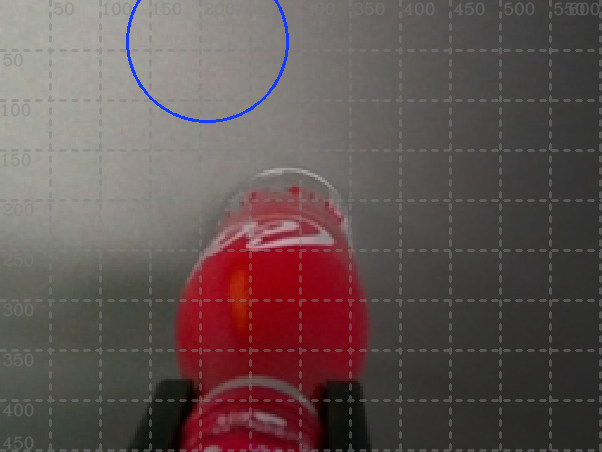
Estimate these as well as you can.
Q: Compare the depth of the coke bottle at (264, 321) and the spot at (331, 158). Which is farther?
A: spot at (331, 158)
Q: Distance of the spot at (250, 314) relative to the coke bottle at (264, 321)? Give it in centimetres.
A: 0.4
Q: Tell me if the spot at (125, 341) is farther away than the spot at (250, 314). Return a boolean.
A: true
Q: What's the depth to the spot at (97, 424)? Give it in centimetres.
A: 32.0
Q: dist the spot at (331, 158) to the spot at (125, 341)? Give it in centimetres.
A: 11.4
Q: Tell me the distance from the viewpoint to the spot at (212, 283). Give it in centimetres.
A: 16.5
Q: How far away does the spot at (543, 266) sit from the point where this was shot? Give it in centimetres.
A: 30.5
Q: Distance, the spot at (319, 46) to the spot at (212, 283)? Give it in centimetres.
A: 14.5
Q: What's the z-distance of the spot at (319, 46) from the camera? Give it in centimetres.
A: 28.2
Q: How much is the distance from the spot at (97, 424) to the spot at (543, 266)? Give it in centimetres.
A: 19.8
